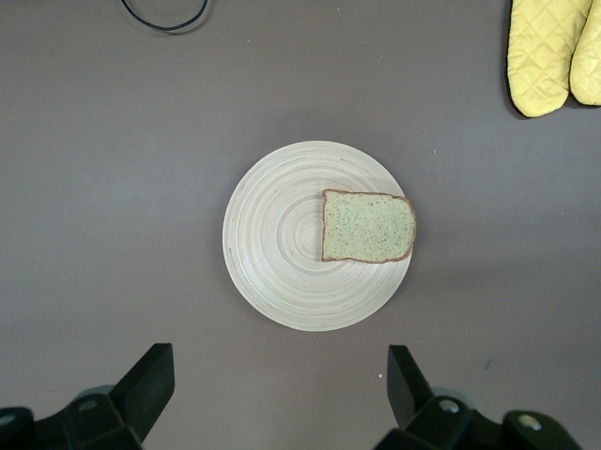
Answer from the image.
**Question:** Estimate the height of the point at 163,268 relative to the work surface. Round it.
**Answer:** Its height is 0 inches.

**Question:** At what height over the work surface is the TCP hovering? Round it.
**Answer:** I'd estimate 18 inches.

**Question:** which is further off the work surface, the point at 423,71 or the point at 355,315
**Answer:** It's the point at 355,315.

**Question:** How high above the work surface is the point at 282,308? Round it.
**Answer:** It's 1 inch up.

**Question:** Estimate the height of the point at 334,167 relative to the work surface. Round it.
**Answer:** Its height is 1 inch.

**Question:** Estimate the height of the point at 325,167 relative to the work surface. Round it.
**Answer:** It's 1 inch up.

